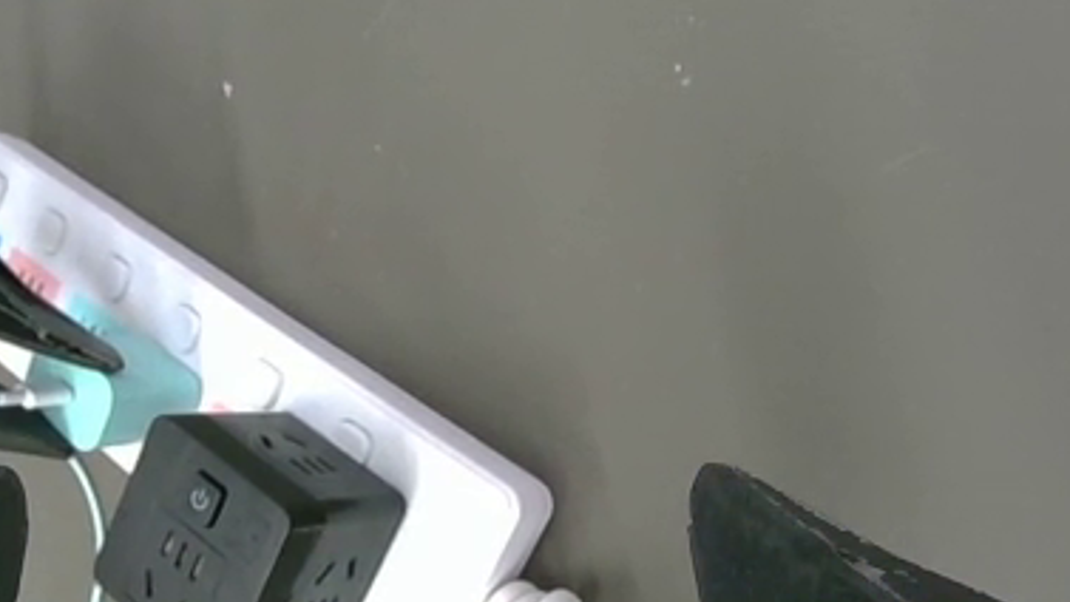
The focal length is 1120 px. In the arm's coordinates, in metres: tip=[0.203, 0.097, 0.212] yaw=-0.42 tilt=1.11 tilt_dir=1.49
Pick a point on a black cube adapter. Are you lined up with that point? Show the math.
Black cube adapter: at (248, 540)
Going straight down, the gripper lands at: (757, 486)
Offset right in the image ≈ -0.115 m
Offset up in the image ≈ -0.016 m
Image right, in the arm's axes = (cos(yaw), sin(yaw)) = (cos(-0.42), sin(-0.42)) = (0.913, -0.408)
Image up, in the arm's axes = (-sin(yaw), cos(yaw)) = (0.408, 0.913)
Move = offset right · image right + offset up · image up = -0.115 · (0.913, -0.408) + (-0.016) · (0.408, 0.913) = (-0.112, 0.032) m
Goal = tip + move = (0.203, 0.097) + (-0.112, 0.032) = (0.091, 0.129) m
Length of the move = √((-0.112)² + 0.032²) = 0.116 m
Lined up (within 0.02 m)? 0.116 ≥ 0.02, so no
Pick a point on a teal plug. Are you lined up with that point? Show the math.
Teal plug: at (114, 410)
Going straight down, the gripper lands at: (757, 486)
Offset right in the image ≈ -0.186 m
Offset up in the image ≈ 0.022 m
Image right, in the arm's axes = (cos(yaw), sin(yaw)) = (cos(-0.42), sin(-0.42)) = (0.913, -0.408)
Image up, in the arm's axes = (-sin(yaw), cos(yaw)) = (0.408, 0.913)
Move = offset right · image right + offset up · image up = -0.186 · (0.913, -0.408) + 0.022 · (0.408, 0.913) = (-0.161, 0.096) m
Goal = tip + move = (0.203, 0.097) + (-0.161, 0.096) = (0.042, 0.193) m
Length of the move = √((-0.161)² + 0.096²) = 0.187 m
Lined up (within 0.02 m)? 0.187 ≥ 0.02, so no
